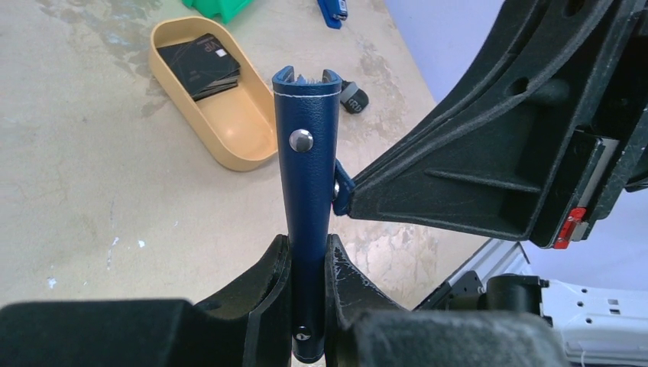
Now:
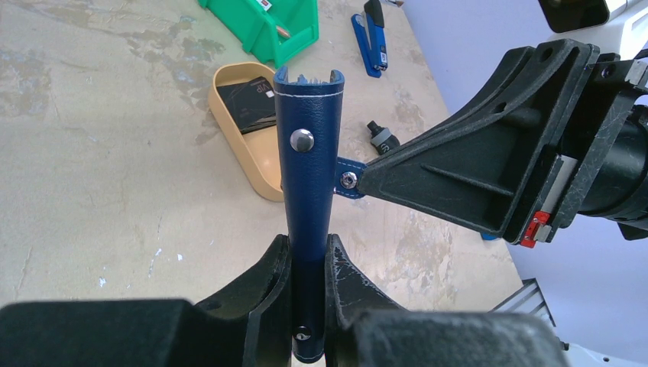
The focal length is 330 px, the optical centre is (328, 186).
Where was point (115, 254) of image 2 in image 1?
[62, 249]
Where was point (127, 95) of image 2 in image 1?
[47, 64]
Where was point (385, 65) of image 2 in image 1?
[345, 14]
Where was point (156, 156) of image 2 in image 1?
[96, 134]
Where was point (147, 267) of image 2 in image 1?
[104, 260]
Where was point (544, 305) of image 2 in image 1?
[518, 245]
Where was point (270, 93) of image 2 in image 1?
[221, 52]
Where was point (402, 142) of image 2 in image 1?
[370, 97]
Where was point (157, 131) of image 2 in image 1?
[93, 105]
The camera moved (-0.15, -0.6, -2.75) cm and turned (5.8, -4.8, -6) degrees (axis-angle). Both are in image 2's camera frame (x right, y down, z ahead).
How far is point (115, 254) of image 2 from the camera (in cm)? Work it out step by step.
Match in image 1: (62, 249)
Lens distortion: small
Without the rotation = (62, 249) rotated by (-5.8, 4.8, 6) degrees = (94, 253)
Parallax in x = 94 - 115 = -21 px
Pixels from centre = 94 - 328 = -234 px
Depth = (focal length * move right - pixels from centre * move ahead) / parallax = (330 * (-0.15) - (-234) * (-2.75)) / (-21) = (-49.5 - 643.5) / (-21) = -693 / (-21) = 33.0 cm
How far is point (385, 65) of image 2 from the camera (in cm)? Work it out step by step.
Match in image 1: (345, 14)
Lens distortion: small
Without the rotation = (345, 14) rotated by (-5.8, 4.8, 6) degrees = (387, 57)
Parallax in y = 57 - 65 = -8 px, too small to triangulate
Depth by eye ~ 63.1 cm
